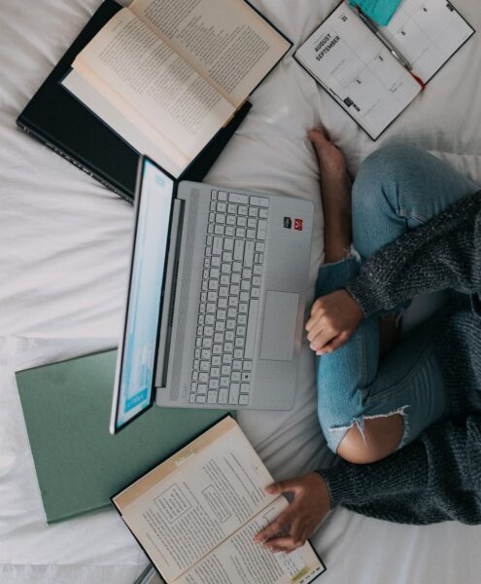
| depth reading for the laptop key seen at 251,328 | 1.46 meters. |
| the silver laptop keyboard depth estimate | 1.45 meters. |
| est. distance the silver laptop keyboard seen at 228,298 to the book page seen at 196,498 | 0.33 meters. |
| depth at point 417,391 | 1.51 meters. |
